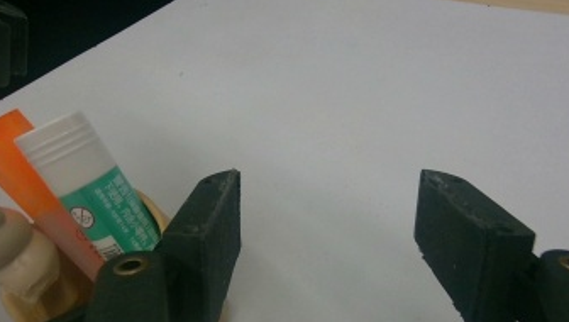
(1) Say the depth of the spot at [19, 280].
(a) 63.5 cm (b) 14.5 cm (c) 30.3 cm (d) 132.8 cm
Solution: b
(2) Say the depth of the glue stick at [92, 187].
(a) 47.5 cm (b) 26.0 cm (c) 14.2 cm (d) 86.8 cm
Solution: c
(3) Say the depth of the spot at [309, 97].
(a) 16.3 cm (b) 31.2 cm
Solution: b
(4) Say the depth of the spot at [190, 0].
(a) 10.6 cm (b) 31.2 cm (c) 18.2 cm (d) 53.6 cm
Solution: d
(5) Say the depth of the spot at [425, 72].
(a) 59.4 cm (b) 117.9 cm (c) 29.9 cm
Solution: c
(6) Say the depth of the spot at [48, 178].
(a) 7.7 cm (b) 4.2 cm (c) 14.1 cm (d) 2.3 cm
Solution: c
